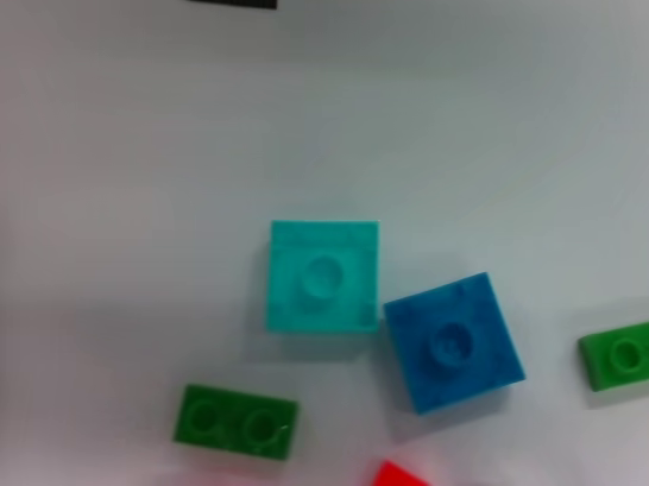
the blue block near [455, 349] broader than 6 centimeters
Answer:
No.
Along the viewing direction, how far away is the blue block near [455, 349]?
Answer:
About 20.2 centimeters.
